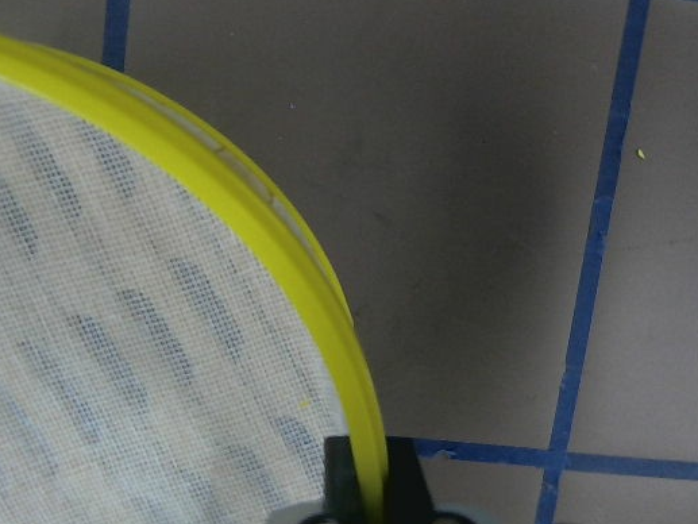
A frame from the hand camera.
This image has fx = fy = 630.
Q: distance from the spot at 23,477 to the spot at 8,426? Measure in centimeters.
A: 1.5cm
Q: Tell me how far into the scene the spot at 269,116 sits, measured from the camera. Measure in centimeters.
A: 28.5cm
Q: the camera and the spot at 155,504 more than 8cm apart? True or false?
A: true
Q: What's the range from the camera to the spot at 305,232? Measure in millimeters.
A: 126mm
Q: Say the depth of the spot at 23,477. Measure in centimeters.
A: 17.0cm
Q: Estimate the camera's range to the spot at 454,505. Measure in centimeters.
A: 32.9cm
